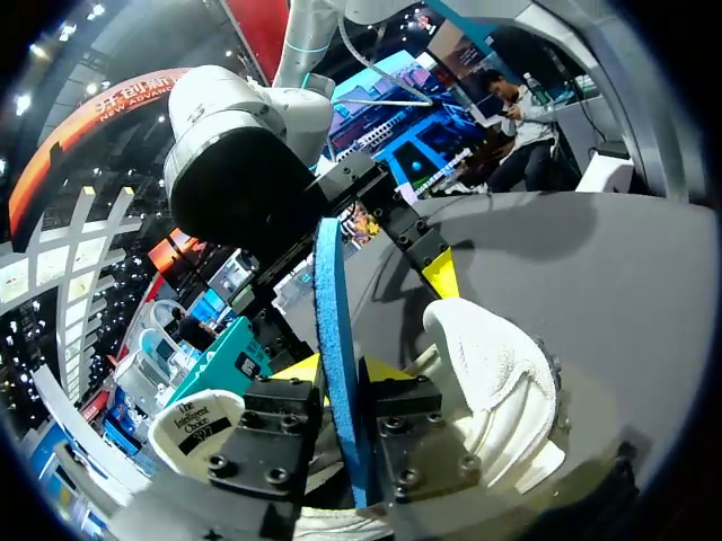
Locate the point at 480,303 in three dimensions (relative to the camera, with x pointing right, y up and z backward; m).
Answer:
(0.141, -0.038, -0.236)

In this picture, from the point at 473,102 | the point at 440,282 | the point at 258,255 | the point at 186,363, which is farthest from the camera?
the point at 186,363

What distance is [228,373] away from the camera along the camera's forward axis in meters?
0.362

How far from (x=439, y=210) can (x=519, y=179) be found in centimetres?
120.5

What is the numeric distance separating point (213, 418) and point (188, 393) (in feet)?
1.067

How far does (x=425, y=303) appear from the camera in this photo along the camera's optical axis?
32.0 cm

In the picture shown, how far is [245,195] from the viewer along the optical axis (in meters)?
0.106

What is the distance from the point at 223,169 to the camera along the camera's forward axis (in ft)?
0.279

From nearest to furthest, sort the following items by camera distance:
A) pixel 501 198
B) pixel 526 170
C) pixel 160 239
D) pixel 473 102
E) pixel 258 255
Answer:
pixel 258 255 < pixel 501 198 < pixel 526 170 < pixel 473 102 < pixel 160 239

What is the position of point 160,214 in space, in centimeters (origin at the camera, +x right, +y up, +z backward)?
(-537.6, 154.2, -496.0)

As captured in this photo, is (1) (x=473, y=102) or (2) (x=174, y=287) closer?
(1) (x=473, y=102)

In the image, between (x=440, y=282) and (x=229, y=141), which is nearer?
(x=229, y=141)

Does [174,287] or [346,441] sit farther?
[174,287]

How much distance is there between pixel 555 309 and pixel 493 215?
0.816 ft

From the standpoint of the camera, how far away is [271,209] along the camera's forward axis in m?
0.129

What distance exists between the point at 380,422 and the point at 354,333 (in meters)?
0.343

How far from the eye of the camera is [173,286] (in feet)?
17.628

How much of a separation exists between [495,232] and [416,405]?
32.8 centimetres

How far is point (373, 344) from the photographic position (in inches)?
13.08

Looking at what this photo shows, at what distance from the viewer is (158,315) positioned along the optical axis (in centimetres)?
431.5

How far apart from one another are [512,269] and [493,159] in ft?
11.678

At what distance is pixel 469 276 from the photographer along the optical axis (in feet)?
0.944

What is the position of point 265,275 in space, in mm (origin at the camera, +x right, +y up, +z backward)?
(-58, -4, -152)
